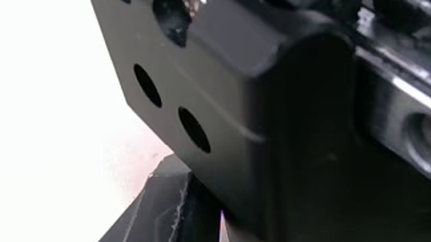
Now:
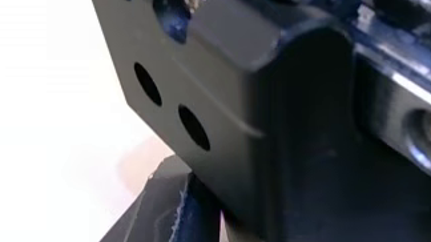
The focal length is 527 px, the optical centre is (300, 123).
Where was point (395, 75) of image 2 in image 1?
[395, 78]
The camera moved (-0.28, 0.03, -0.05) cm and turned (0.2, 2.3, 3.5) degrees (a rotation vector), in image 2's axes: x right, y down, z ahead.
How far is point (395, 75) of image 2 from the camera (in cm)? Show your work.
Match in image 1: (395, 78)
Lens distortion: small
Corrected for the turn = (395, 78) rotated by (-0.2, -2.3, -3.5) degrees = (370, 75)
Disparity in x = 370 - 395 = -25 px
Pixels from centre = 370 - 300 = 70 px
Depth = (focal length × move right - pixels from centre × move ahead) / disparity = (527 × (-0.28) - 70 × (-0.05)) / (-25) = (-147.56 - (-3.5)) / (-25) = -144.06 / (-25) = 5.8 cm
